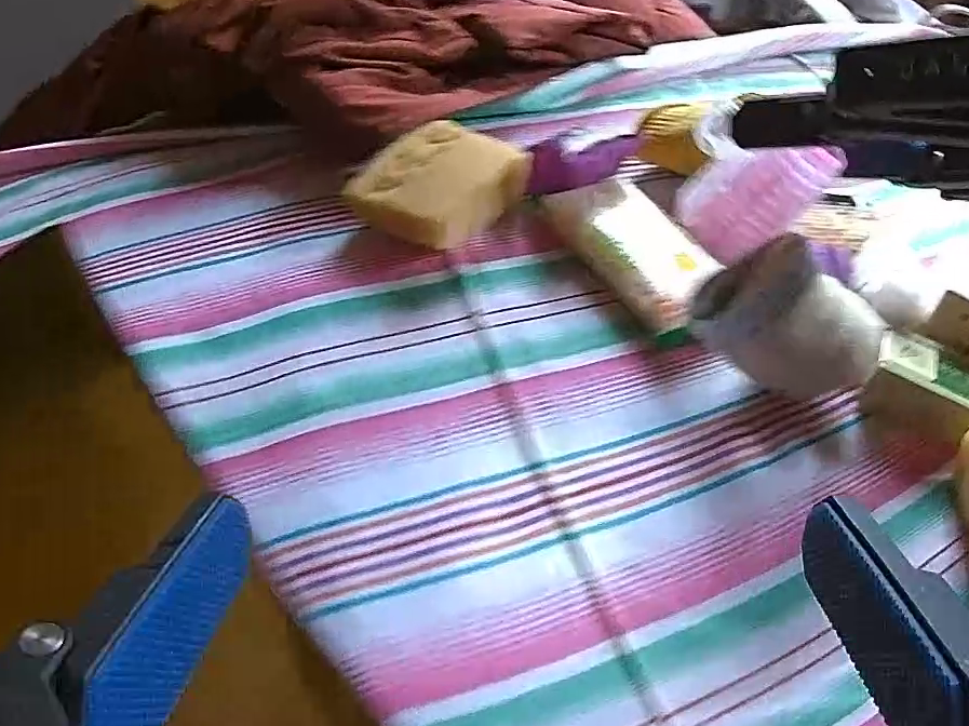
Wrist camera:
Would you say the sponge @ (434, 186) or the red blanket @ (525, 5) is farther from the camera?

Of the sponge @ (434, 186) and the red blanket @ (525, 5), the more remote from the camera is the red blanket.

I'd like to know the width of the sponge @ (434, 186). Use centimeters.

The sponge @ (434, 186) measures 7.0 cm across.

